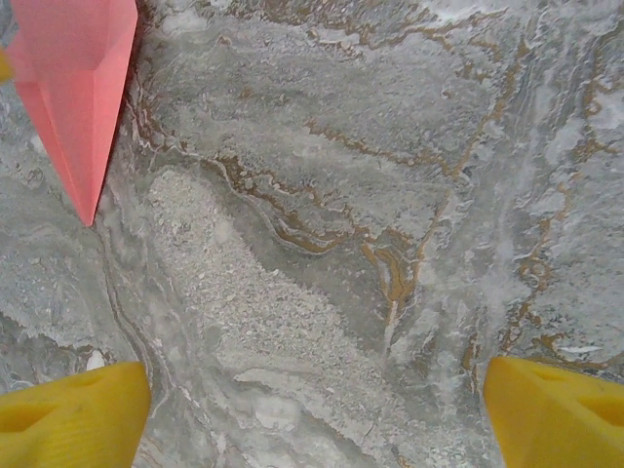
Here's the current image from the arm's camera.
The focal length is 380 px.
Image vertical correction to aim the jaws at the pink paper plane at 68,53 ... up
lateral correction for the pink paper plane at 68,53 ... left
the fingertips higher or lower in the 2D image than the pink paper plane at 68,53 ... lower
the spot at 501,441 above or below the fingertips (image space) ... below
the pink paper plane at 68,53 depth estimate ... 250 mm
